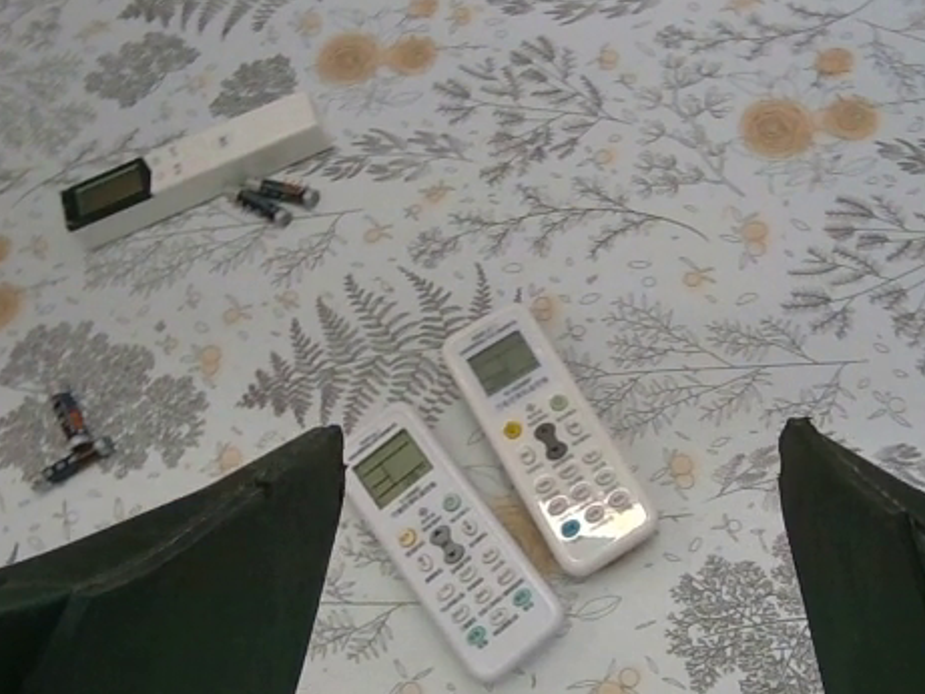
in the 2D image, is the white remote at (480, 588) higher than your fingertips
no
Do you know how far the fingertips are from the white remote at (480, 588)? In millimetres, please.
214 mm
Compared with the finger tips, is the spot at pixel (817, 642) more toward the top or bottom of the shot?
bottom
